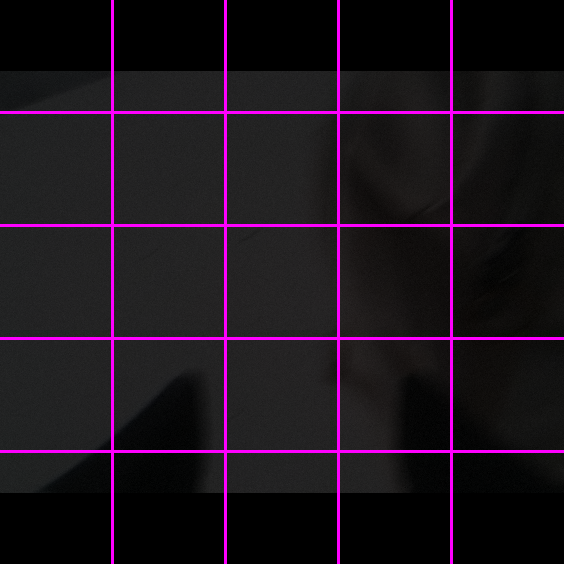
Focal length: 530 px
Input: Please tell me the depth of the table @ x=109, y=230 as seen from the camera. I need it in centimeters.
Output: 44.5 cm
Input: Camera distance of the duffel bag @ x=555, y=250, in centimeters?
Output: 22.4 cm
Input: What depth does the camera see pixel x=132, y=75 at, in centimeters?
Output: 52.8 cm
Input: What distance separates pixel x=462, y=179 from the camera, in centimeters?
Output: 19.5 cm
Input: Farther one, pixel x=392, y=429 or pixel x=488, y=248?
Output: pixel x=392, y=429
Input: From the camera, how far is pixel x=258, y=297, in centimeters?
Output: 38.3 cm
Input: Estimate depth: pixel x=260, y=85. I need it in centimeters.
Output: 47.8 cm
